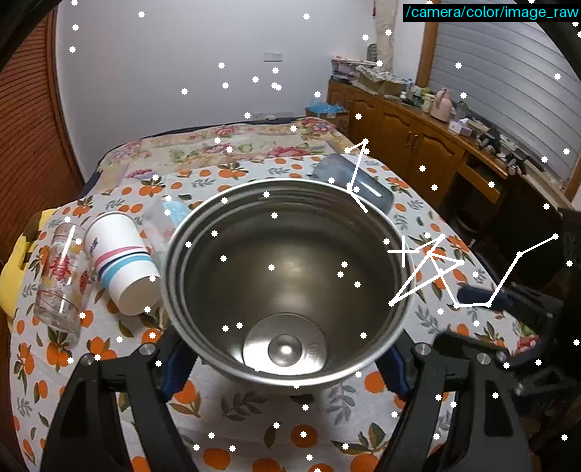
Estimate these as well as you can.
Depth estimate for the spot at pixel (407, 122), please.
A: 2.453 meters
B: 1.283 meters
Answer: B
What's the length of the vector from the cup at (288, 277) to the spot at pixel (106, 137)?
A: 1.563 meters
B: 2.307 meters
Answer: B
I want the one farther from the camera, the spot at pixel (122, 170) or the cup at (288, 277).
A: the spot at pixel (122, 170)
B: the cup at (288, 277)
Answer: A
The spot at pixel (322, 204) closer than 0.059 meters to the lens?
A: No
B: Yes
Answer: A
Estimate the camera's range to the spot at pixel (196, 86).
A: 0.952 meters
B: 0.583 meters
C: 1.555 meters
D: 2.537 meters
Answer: C
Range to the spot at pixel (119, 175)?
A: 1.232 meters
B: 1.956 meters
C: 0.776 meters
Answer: C
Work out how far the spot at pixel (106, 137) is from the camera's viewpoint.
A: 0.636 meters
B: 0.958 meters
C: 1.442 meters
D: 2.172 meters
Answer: C
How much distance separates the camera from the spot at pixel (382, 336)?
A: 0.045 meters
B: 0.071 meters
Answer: B
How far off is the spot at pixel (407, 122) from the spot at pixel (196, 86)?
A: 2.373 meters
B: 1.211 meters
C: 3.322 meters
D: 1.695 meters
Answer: D
